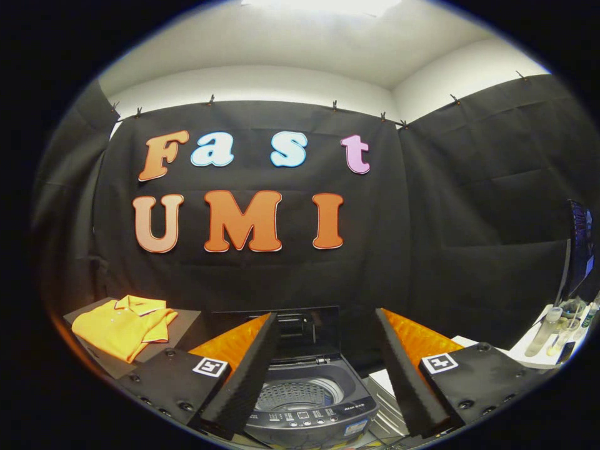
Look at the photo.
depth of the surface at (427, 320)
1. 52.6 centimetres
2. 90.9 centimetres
2. 90.9 centimetres
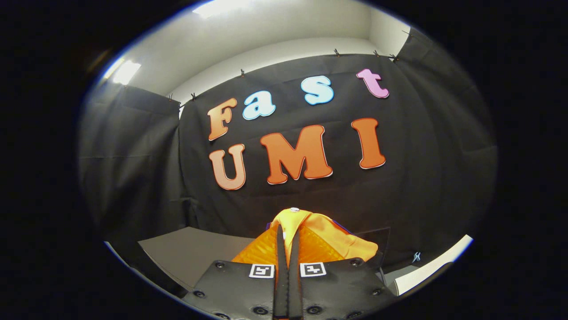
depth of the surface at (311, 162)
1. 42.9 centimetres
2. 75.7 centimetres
2. 75.7 centimetres
